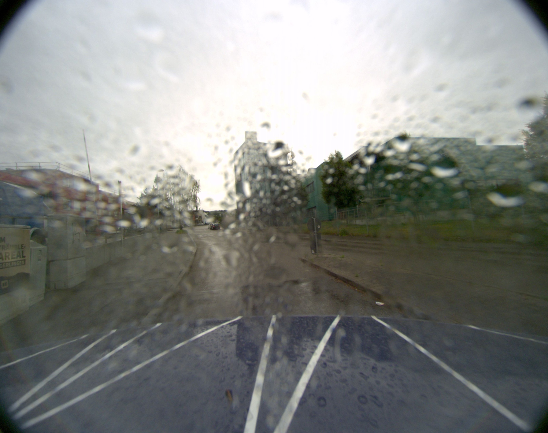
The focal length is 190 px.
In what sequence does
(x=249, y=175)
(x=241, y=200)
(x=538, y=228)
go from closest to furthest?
(x=538, y=228) → (x=249, y=175) → (x=241, y=200)

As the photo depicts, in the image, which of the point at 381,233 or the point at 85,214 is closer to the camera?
the point at 381,233

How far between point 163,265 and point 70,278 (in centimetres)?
298

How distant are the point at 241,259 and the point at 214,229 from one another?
39895 millimetres

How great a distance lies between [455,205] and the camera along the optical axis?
54.8 ft

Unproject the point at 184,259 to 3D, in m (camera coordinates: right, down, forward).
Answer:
(-3.81, 1.73, 8.11)

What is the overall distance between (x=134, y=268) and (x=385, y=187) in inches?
938

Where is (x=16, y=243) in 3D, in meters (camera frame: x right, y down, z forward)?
(-4.07, 0.39, 3.03)

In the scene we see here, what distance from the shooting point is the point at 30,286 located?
329 centimetres

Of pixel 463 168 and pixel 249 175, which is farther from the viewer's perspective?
pixel 249 175

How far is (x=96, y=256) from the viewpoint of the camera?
6.17 metres

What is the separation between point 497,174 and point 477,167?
2.34 metres

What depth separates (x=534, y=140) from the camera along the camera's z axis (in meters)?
10.1

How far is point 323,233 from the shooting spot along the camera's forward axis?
53.1 ft

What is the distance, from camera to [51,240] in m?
3.97

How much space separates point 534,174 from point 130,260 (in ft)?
67.5

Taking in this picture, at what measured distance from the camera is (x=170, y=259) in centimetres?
844

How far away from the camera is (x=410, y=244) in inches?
434

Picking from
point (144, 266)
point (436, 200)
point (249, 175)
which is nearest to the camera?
point (144, 266)

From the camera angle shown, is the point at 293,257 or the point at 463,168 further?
the point at 463,168

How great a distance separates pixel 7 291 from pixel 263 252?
762cm

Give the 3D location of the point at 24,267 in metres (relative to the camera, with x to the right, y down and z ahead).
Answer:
(-4.14, 0.80, 3.18)

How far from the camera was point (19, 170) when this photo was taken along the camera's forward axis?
25.7 m
